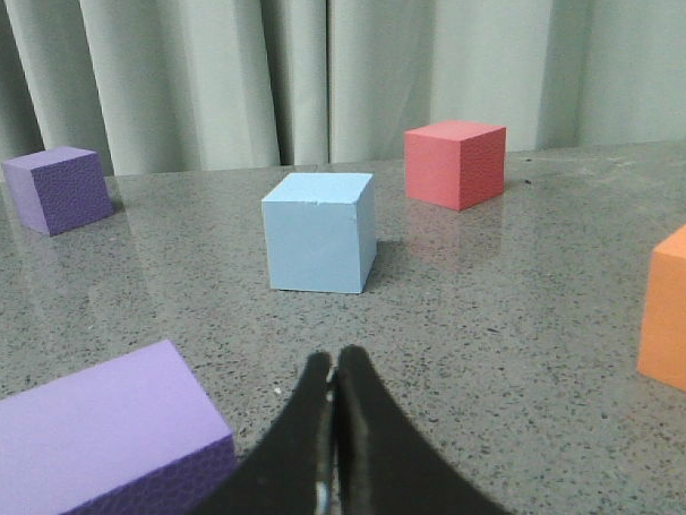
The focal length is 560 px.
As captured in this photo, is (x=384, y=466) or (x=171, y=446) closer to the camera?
(x=384, y=466)

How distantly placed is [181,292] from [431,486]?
31.8cm

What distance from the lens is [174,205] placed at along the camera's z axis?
53.3 cm

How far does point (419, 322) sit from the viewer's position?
1.024ft

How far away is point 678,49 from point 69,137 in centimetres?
67.9

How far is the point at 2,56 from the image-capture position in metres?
0.628

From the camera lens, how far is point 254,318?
0.329 m

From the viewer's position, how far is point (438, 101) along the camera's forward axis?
2.105 ft

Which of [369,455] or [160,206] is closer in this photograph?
[369,455]

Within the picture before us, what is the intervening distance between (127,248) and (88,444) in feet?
1.012

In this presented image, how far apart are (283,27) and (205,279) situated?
0.342m

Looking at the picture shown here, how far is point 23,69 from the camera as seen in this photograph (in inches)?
25.47

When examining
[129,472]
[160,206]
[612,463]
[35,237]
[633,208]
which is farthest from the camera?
[160,206]

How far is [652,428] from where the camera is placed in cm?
22.8

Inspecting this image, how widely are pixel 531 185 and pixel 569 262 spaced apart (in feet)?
0.531

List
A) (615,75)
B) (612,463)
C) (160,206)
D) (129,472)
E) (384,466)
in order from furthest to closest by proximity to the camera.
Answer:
(615,75) > (160,206) > (612,463) > (129,472) > (384,466)

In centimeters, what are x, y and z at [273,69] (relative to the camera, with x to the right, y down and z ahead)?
(-7.9, -21.4, 62.9)

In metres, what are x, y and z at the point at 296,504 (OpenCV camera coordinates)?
(-0.005, 0.028, 0.065)

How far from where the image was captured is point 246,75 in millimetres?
600

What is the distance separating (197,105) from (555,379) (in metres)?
0.514

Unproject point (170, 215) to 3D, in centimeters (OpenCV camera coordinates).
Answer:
(-15.8, -3.8, 50.6)

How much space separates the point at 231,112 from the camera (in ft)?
2.042

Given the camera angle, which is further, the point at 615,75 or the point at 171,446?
the point at 615,75
